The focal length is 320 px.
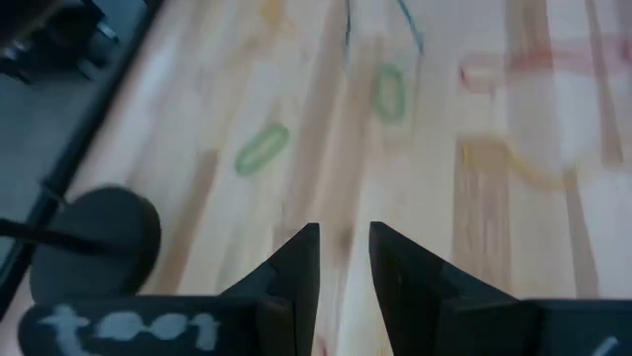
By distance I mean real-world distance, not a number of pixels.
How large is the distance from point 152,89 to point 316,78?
0.851 feet

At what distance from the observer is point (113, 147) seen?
45.0 cm

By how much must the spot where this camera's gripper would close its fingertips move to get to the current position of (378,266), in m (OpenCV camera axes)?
(0.008, 0.007, -0.013)

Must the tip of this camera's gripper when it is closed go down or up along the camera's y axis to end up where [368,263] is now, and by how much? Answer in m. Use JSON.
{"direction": "down", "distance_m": 0.056}

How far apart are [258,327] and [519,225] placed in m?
0.30

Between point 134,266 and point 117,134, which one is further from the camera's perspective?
point 117,134

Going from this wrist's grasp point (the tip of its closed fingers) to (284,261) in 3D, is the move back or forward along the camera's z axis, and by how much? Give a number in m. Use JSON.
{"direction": "back", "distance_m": 0.033}

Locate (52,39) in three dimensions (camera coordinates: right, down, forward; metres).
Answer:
(-1.571, -0.842, 1.876)

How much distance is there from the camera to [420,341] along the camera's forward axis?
69mm

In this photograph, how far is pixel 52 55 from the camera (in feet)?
6.20

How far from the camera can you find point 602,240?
25.2 cm

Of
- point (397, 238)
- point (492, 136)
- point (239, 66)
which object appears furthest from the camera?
point (239, 66)

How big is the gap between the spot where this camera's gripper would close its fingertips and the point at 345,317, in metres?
0.20

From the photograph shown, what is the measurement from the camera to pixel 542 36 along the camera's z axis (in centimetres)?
34.1

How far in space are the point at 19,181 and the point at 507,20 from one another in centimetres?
235.0

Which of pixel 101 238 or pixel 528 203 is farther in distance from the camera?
pixel 101 238

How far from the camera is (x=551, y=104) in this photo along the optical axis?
1.009 feet

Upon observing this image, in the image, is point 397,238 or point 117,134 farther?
point 117,134

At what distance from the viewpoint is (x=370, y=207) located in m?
0.32

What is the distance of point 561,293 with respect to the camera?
9.64 inches

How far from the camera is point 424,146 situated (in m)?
0.33

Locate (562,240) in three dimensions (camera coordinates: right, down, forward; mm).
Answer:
(200, 49, 259)

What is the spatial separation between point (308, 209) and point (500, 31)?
0.963 ft

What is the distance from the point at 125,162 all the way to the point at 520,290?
0.47 m

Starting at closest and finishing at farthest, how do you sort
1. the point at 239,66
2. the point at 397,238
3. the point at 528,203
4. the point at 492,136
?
the point at 397,238, the point at 528,203, the point at 492,136, the point at 239,66

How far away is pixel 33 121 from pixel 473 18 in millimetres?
2521

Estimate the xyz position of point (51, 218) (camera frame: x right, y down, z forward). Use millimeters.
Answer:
(-350, 48, 416)
